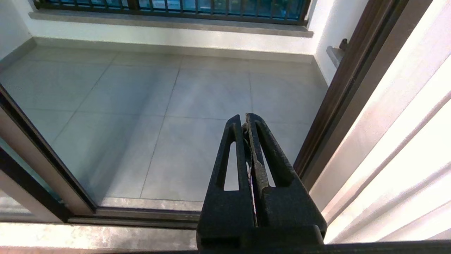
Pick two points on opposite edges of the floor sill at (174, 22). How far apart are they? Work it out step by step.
True size ≈ 237.8 cm
Endpoints: (29, 13), (312, 32)
Apparent size = √((312 - 29)² + (32 - 13)²) = 284 px
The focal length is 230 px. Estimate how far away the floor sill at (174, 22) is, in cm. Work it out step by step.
Depth = focal length × true size / apparent size = 230 × 237.8 / 284 = 192.6 cm
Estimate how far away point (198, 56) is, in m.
2.005
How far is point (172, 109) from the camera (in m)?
1.544
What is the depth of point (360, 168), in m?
0.482
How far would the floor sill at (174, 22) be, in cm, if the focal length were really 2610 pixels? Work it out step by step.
Depth = focal length × true size / apparent size = 2610 × 237.8 / 284 = 2185.4 cm
